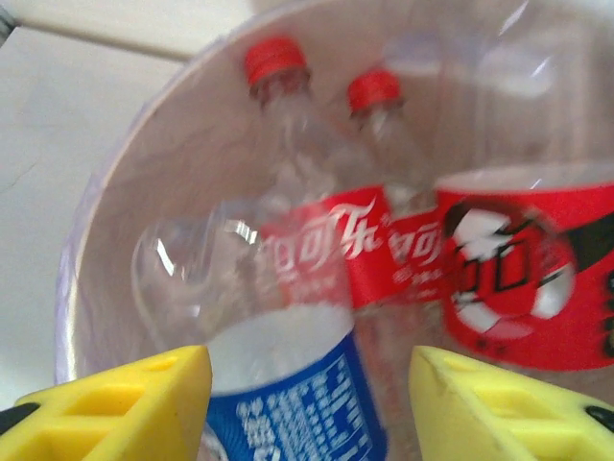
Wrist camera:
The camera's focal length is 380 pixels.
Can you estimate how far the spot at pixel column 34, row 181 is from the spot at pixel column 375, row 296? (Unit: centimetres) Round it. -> 59 centimetres
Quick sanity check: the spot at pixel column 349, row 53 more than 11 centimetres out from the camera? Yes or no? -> yes
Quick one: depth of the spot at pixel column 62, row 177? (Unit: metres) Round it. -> 0.54 metres
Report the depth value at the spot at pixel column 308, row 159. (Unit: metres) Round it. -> 0.17 metres
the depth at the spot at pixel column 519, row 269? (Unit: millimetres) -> 127 millimetres
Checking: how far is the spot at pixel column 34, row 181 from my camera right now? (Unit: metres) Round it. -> 0.54 metres
